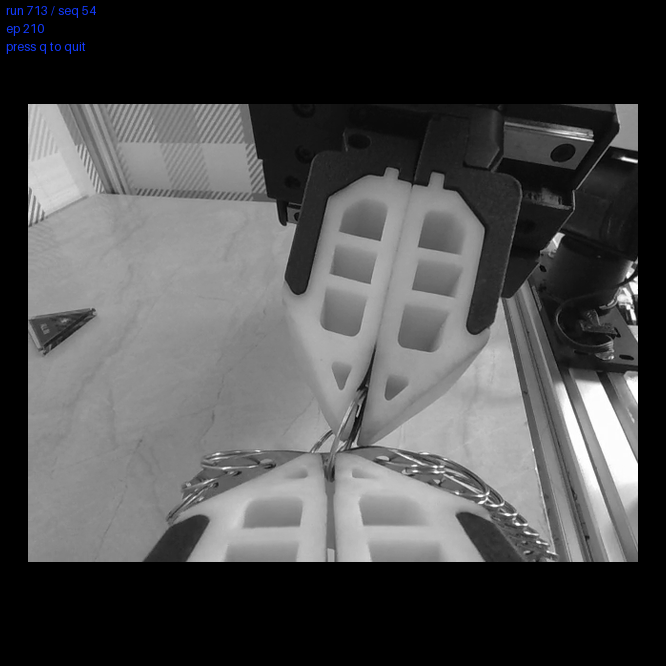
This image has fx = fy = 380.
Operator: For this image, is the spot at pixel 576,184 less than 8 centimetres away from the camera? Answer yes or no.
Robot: No.
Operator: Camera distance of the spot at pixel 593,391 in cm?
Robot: 30
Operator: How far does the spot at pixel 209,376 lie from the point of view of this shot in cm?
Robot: 33
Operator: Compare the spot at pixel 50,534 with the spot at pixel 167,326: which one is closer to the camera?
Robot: spot at pixel 50,534
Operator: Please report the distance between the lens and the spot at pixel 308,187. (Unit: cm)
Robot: 9
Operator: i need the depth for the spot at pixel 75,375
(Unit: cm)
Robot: 33
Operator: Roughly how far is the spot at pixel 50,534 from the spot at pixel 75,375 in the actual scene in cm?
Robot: 15
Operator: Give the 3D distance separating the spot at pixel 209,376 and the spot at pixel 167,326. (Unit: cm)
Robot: 9
